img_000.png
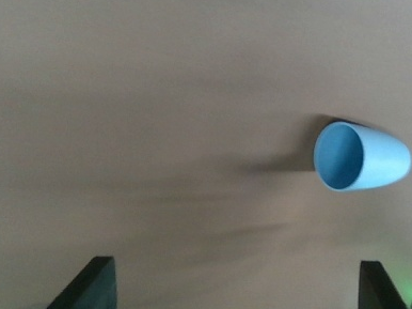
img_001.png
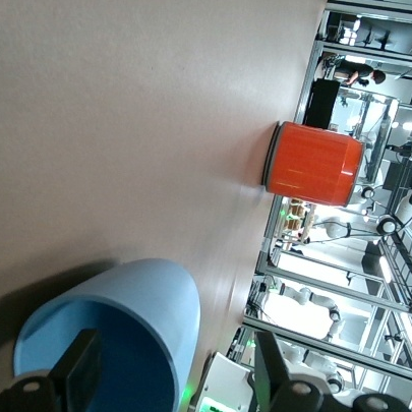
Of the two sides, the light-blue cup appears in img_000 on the right.
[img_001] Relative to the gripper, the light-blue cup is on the left.
